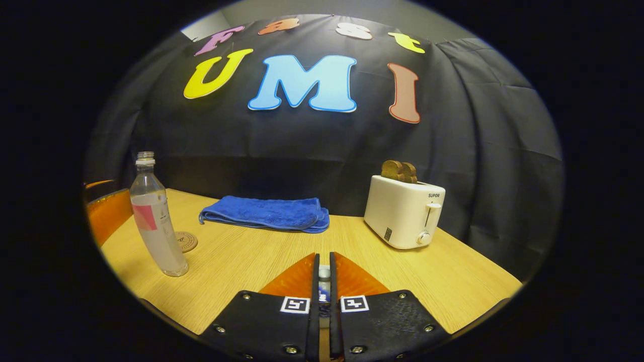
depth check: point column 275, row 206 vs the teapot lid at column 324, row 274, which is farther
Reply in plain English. Point column 275, row 206 lies farther out.
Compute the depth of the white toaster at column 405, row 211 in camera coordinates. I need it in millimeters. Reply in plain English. About 289 mm.
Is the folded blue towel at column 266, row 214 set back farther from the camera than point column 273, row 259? Yes.
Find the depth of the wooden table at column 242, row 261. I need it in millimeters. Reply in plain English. 225 mm.
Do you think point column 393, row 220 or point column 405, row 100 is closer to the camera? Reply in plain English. That's point column 393, row 220.
